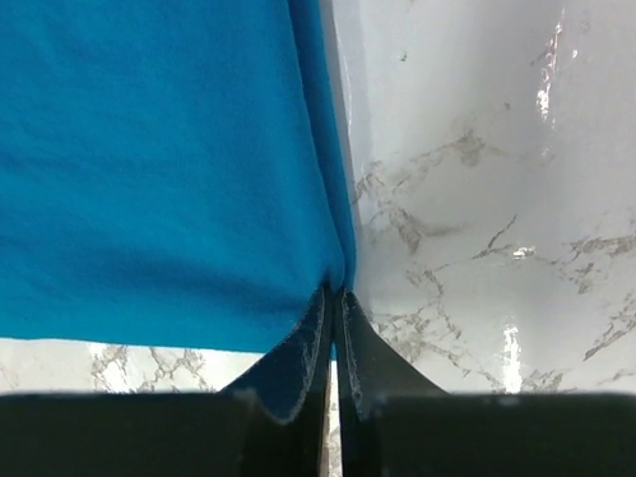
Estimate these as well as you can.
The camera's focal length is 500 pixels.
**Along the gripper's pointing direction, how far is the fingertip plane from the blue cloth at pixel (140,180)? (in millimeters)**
24 mm

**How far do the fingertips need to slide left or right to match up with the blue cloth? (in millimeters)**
left by 55 mm

